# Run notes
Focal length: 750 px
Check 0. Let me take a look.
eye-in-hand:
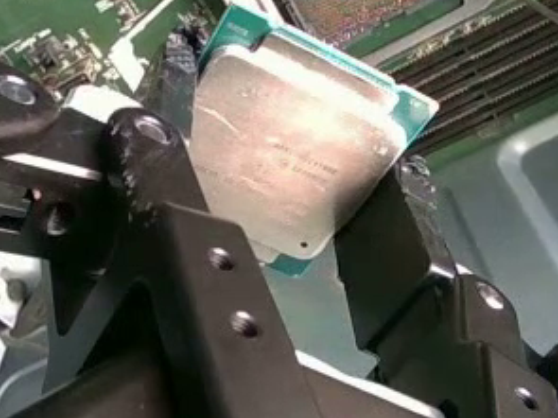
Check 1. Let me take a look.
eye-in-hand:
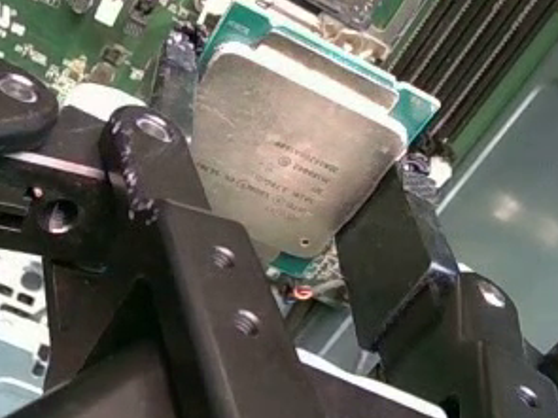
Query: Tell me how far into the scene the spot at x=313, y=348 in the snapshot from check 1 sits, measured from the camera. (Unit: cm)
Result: roughly 35.5 cm
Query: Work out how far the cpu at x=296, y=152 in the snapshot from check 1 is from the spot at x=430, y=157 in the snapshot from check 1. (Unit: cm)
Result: roughly 15.1 cm
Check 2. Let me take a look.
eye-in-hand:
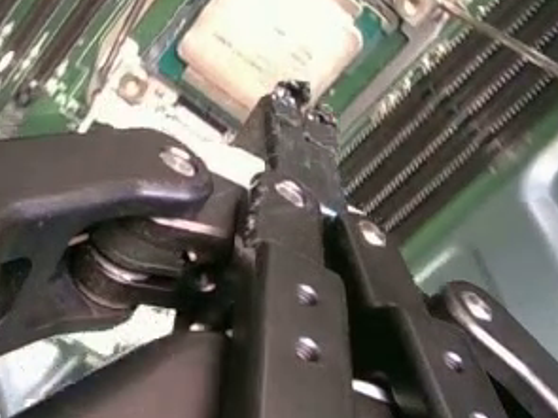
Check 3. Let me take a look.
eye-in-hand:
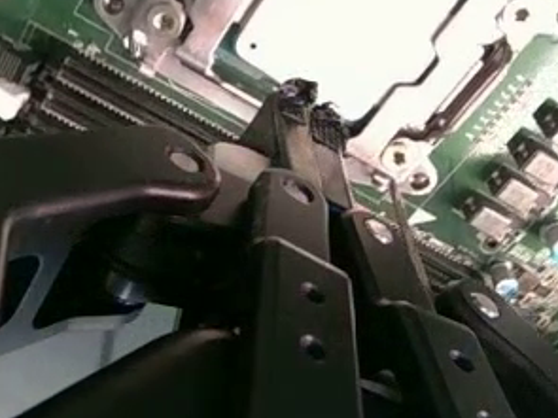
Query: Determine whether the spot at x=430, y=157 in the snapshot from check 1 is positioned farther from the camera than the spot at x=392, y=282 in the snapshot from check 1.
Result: yes
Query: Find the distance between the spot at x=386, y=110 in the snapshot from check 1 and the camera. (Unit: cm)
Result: roughly 14.9 cm
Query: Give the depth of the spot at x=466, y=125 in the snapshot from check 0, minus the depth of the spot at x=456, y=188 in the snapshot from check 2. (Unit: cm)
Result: 4.5 cm
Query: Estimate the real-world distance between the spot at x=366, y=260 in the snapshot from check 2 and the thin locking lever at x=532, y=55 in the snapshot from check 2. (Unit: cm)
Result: roughly 7.8 cm
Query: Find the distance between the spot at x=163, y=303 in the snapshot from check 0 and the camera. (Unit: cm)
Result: roughly 8.5 cm
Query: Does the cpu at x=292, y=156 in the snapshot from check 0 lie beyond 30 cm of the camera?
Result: no
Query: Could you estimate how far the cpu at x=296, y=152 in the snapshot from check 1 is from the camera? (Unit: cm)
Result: roughly 14.7 cm
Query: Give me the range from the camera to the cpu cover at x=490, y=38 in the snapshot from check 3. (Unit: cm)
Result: roughly 18.3 cm
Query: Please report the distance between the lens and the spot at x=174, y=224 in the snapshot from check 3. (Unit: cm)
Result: roughly 10.8 cm
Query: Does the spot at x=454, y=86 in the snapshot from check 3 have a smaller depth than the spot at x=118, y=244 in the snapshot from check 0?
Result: no
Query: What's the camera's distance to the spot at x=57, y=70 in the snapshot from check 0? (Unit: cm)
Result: roughly 27.3 cm
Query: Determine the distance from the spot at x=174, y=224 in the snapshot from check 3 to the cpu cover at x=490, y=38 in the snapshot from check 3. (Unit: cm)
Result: roughly 10.9 cm
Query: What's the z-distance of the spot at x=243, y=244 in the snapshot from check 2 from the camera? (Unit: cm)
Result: roughly 10.8 cm
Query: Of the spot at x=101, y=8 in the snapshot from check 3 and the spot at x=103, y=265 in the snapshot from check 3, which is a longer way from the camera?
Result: the spot at x=101, y=8 in the snapshot from check 3
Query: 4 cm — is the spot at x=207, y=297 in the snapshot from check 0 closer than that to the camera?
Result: no
